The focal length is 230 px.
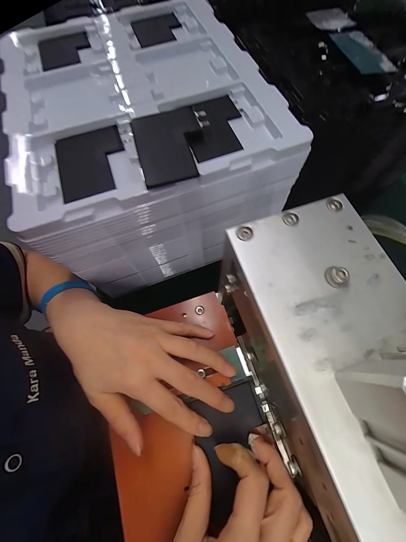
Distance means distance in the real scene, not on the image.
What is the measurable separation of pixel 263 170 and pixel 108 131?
16.3cm

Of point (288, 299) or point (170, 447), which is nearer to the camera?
point (288, 299)

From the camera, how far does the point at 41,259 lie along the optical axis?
0.338 metres

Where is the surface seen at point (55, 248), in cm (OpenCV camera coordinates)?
(-13.9, -2.1, 21.6)

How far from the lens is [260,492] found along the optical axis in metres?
0.160

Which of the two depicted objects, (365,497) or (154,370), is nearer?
(365,497)

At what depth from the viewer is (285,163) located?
222mm

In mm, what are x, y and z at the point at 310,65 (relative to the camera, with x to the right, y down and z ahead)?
(140, -270, 288)

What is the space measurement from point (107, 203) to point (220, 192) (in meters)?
0.106

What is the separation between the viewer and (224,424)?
0.699 feet

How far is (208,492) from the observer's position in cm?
18.2

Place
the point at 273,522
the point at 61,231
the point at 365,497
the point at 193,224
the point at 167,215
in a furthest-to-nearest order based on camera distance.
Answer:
1. the point at 193,224
2. the point at 167,215
3. the point at 61,231
4. the point at 273,522
5. the point at 365,497

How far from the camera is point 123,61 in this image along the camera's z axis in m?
0.307

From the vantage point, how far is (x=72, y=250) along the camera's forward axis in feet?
0.741

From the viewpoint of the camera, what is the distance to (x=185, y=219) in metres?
0.249

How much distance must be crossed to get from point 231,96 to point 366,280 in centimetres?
24.2

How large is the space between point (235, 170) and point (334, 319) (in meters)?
0.153

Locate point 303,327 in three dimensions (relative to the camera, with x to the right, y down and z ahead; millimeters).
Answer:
(50, 27, 114)

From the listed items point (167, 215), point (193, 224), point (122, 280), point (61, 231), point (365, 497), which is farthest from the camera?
point (122, 280)

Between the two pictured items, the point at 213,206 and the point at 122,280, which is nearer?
the point at 213,206

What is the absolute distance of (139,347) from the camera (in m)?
0.203

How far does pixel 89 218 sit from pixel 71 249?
4.8 cm

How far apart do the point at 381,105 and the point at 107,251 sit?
0.352 meters
